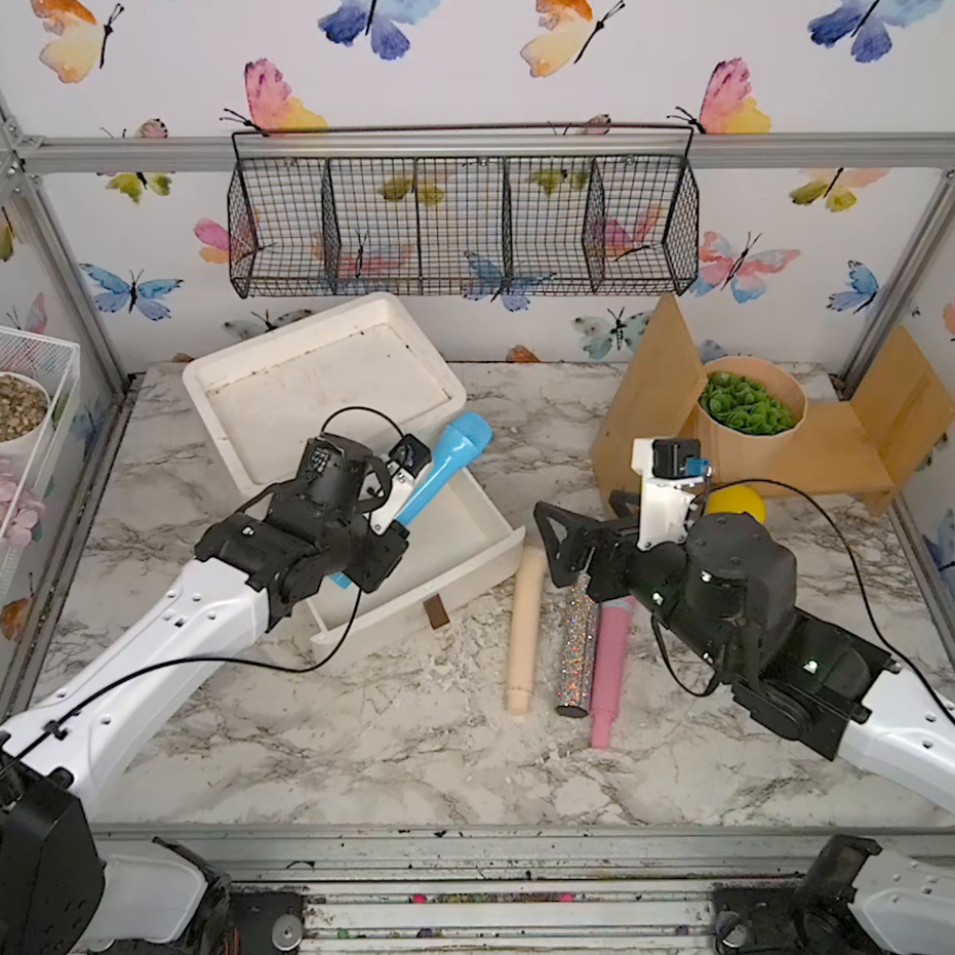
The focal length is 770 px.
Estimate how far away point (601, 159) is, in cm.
93.9
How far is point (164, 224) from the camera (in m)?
1.045
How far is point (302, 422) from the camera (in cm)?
85.7
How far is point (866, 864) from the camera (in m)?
0.655
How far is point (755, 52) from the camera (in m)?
0.893
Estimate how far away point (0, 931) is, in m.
0.411
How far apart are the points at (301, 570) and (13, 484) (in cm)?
28.7
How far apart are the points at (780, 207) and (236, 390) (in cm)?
75.5
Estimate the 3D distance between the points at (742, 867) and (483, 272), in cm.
81.3
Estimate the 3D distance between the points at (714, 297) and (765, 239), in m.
0.112
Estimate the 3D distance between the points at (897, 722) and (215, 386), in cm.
72.3
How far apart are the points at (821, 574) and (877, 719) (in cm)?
55.2
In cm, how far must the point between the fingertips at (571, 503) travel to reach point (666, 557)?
12.2
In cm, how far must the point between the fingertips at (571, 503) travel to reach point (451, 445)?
15.8
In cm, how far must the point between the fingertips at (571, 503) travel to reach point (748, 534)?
20.7
